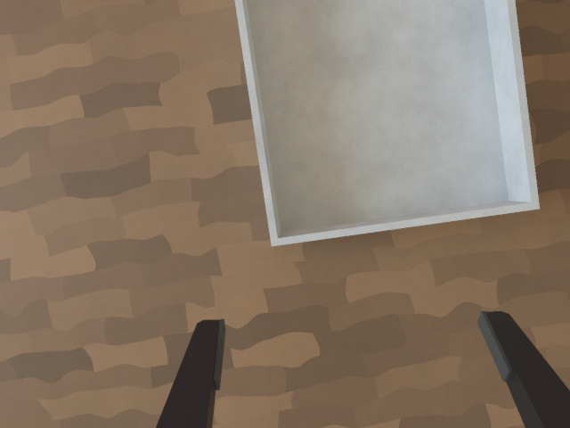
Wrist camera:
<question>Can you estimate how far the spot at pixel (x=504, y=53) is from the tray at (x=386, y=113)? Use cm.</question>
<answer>Around 8.1cm, point to point.</answer>
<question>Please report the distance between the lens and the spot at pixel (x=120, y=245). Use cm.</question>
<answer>It's roughly 34.6cm from the lens.</answer>
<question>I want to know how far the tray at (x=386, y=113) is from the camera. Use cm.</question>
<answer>Depth: 32.7cm.</answer>
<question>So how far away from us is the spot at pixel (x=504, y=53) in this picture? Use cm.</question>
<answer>Depth: 30.0cm.</answer>
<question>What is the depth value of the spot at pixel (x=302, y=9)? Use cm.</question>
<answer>About 32.6cm from the camera.</answer>
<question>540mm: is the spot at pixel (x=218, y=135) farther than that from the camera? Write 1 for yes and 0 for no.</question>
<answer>0</answer>
